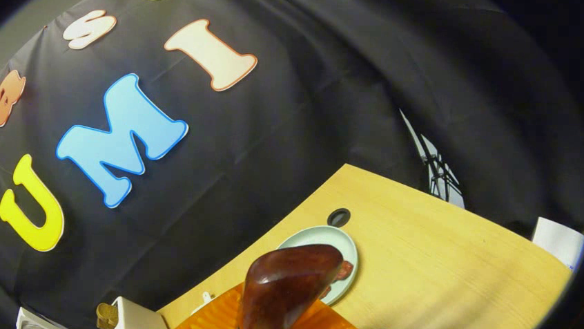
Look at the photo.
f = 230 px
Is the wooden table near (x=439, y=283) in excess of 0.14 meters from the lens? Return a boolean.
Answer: True
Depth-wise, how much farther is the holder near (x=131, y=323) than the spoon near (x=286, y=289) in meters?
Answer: 0.215
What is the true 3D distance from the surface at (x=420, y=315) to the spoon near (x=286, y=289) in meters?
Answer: 0.284
